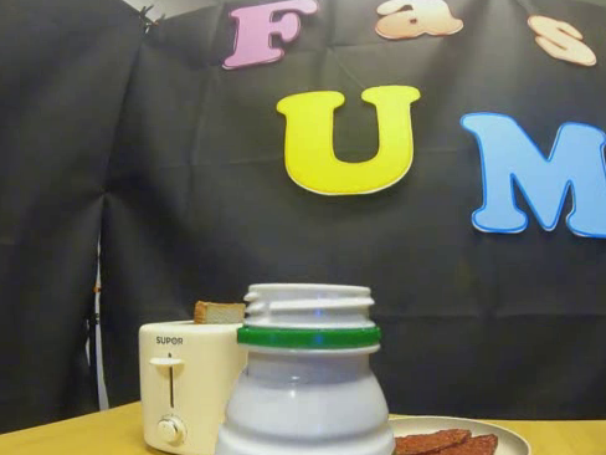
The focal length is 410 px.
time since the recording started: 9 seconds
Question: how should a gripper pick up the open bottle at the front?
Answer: grip it gently around the body and keep it upright, since there's no cap on it.

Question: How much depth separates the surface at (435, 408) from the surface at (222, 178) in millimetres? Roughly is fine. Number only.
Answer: 268

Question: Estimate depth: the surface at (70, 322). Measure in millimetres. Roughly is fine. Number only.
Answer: 805

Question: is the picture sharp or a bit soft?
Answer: a bit soft, but easy to make out

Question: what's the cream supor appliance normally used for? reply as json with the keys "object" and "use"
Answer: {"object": "toaster", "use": "toasting slices of bread"}

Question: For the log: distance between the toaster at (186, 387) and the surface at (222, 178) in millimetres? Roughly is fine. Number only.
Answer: 640

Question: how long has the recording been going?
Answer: 9 seconds

